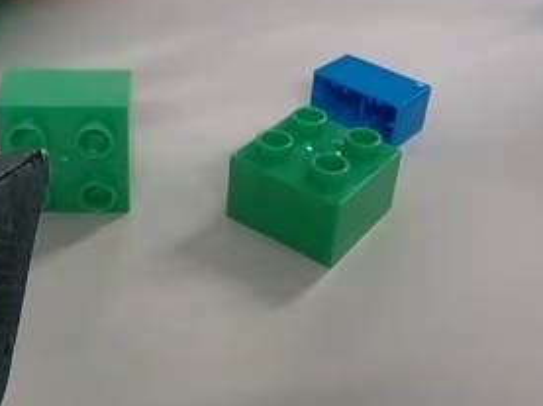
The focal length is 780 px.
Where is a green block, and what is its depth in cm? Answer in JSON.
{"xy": [312, 183], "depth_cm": 18.5}
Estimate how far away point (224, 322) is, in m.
0.171
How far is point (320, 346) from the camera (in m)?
0.166
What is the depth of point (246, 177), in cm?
19.3
